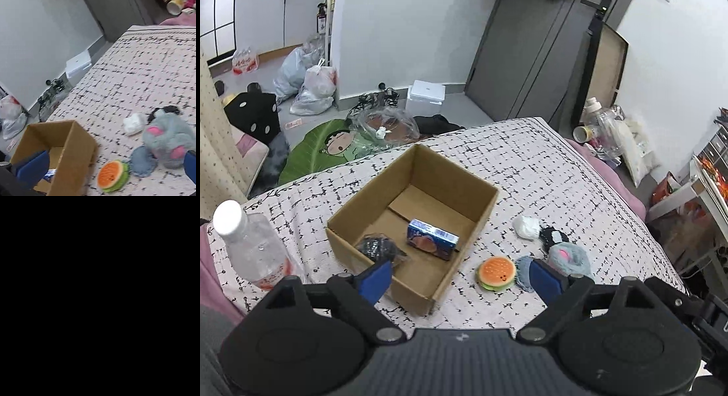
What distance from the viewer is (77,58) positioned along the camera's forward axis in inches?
61.21

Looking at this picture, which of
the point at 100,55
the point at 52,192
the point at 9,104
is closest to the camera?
the point at 52,192

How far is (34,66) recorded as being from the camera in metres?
1.496

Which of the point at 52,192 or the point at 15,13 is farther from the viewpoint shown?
the point at 15,13

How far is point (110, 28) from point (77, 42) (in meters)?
0.289

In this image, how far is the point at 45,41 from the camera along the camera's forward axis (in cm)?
149.8

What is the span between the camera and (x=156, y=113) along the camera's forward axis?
0.407 metres

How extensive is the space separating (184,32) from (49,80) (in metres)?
1.195

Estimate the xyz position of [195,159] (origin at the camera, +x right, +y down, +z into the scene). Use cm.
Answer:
(5.3, 3.4, 10.5)

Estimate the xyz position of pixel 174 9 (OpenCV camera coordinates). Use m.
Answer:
(0.294, -0.350, 0.742)

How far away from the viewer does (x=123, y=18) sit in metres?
1.483

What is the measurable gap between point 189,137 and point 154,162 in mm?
86

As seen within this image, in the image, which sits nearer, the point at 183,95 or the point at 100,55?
the point at 183,95

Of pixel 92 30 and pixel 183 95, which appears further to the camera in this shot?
pixel 92 30

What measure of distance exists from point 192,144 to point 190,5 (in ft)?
2.092

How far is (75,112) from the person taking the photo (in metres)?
0.567

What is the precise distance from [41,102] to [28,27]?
1.773 ft

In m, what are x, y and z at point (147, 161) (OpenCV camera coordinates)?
(0.086, 0.110, 0.351)

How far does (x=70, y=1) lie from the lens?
1533 mm

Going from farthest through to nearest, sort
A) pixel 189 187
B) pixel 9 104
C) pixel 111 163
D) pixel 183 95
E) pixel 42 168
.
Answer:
1. pixel 9 104
2. pixel 183 95
3. pixel 111 163
4. pixel 189 187
5. pixel 42 168

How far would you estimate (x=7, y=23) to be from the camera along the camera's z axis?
1305mm

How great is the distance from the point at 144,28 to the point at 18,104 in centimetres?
112.3

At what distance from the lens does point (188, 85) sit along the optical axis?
1.409 feet
